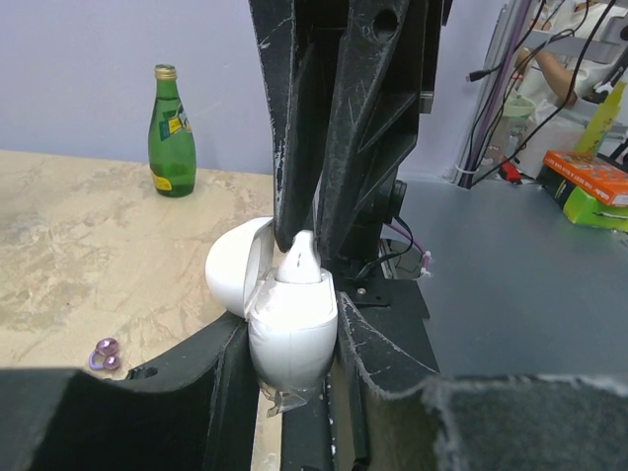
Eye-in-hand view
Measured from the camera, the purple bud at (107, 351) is 13.5 in away.
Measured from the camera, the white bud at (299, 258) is 5.1 in away.
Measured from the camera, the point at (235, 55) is 25.0 in away.
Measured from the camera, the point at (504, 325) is 17.1 in away.
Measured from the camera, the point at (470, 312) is 17.6 in away.
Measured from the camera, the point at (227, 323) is 4.0 in away.
